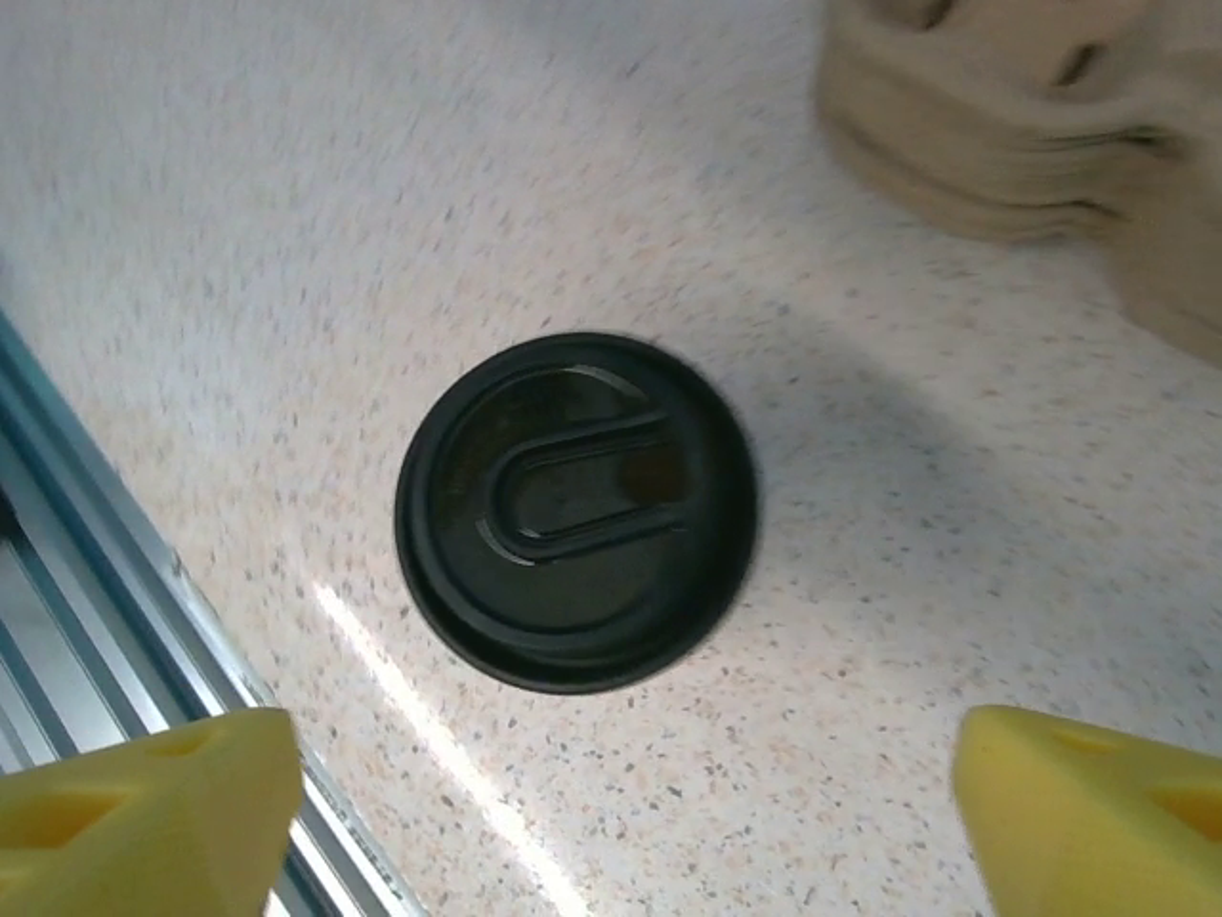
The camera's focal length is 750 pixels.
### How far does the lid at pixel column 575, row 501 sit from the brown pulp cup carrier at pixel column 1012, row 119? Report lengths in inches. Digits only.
5.9

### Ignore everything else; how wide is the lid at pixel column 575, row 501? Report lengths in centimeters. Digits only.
8.3

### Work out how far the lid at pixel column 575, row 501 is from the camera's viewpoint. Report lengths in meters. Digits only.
0.169

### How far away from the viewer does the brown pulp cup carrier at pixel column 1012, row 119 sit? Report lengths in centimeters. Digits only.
19.1

